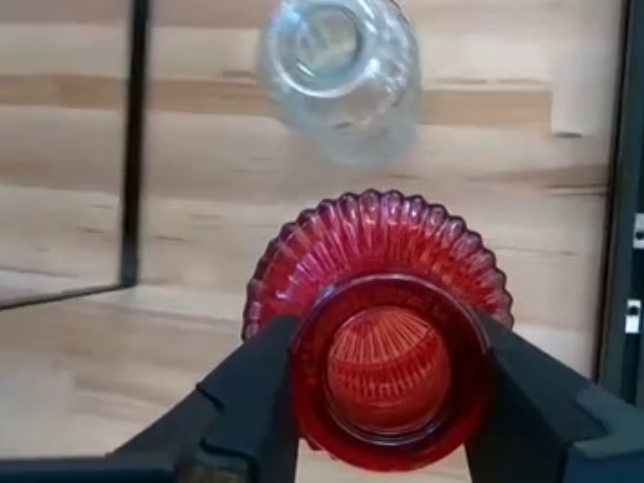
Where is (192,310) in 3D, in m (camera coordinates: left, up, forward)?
(0.067, -0.035, 0.302)

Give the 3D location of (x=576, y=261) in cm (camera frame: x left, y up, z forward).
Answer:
(-11.7, -0.9, 27.1)

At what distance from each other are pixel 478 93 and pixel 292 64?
0.118 meters

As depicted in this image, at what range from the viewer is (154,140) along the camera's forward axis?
304 millimetres

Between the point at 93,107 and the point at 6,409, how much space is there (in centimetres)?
17.2

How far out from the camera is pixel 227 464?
0.058 meters

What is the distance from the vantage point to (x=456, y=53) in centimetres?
27.8

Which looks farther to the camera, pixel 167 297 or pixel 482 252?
pixel 167 297

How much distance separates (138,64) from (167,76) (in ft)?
0.058

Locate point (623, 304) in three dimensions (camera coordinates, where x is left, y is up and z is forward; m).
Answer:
(-0.128, -0.027, 0.250)

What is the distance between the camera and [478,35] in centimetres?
27.6

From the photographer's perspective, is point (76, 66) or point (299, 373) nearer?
point (299, 373)

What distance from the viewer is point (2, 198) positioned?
0.319 meters

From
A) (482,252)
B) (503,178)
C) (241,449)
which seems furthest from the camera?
(503,178)

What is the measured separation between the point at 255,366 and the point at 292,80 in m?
0.133

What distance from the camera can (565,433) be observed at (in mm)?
65

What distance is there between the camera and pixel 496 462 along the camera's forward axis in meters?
0.082

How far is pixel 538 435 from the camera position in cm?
7.0

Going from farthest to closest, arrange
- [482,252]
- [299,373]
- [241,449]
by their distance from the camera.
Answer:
1. [482,252]
2. [299,373]
3. [241,449]

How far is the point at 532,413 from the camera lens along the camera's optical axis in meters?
0.071

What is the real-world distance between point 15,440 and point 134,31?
0.231 meters

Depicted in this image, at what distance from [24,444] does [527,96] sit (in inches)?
12.51
